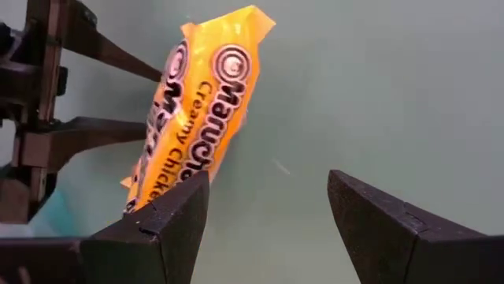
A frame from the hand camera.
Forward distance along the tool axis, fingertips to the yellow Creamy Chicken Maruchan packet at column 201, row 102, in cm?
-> 1.4 cm
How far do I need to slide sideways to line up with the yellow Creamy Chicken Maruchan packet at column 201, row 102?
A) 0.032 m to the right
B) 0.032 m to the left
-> B
